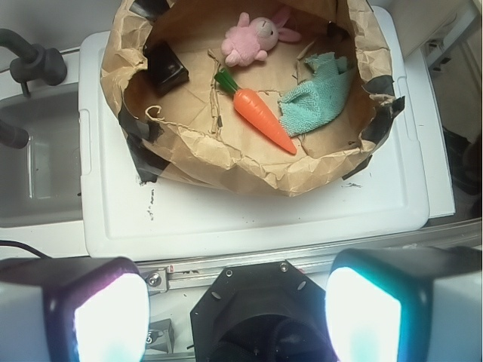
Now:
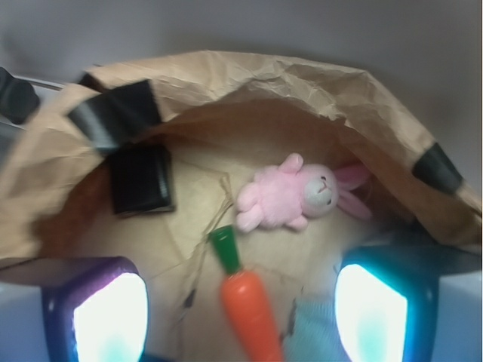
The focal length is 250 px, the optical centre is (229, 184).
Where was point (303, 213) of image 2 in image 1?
[261, 47]
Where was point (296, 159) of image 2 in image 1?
[245, 15]
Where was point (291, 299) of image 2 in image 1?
[276, 100]
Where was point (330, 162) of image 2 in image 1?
[265, 15]
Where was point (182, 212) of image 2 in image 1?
[193, 80]
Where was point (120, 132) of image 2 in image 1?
[155, 12]
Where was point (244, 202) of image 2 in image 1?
[226, 49]
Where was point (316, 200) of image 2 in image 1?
[263, 31]
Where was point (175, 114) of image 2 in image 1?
[173, 3]
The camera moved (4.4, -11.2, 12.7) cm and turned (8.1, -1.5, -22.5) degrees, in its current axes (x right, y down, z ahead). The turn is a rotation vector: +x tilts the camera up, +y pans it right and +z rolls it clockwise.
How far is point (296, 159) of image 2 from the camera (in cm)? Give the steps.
Match in image 1: (245, 15)
Lens distortion: too large to triangulate
Estimated depth ~ 16.2 cm
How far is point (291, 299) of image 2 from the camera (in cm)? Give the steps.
Match in image 1: (276, 100)
Lens distortion: small
Without the rotation = (276, 100) rotated by (-8.1, 1.5, 22.5) degrees = (302, 161)
Shift in y = 161 - 299 = -138 px
Pixels from centre = 161 - 184 = -23 px
Depth = (focal length * move down - pixels from centre * move ahead) / shift = (250 * (-11.2) - (-23) * 12.7) / (-138) = (-2800 - (-292.1)) / (-138) = -2507.9 / (-138) = 18.2 cm
